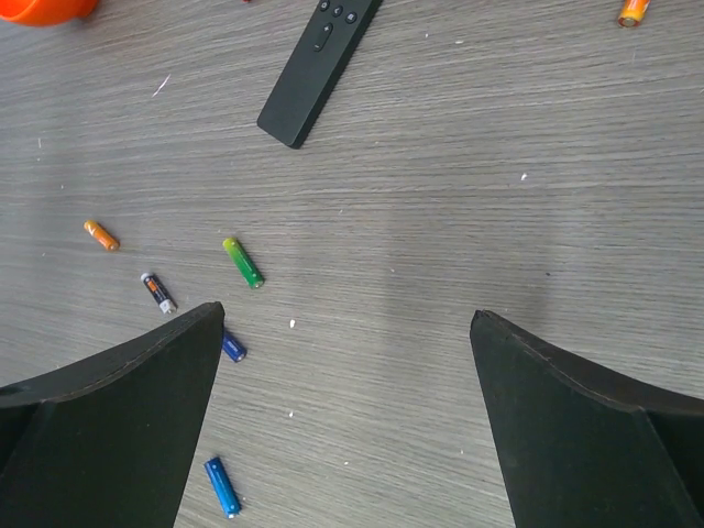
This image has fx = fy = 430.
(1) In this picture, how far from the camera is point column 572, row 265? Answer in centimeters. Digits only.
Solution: 22.1
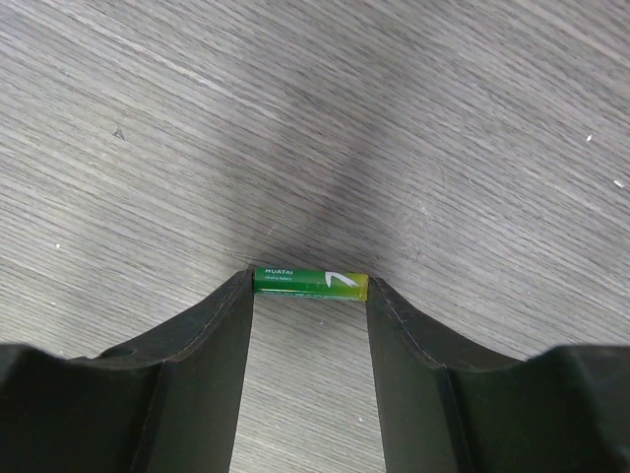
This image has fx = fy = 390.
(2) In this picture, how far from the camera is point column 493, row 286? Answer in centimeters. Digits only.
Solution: 15.2
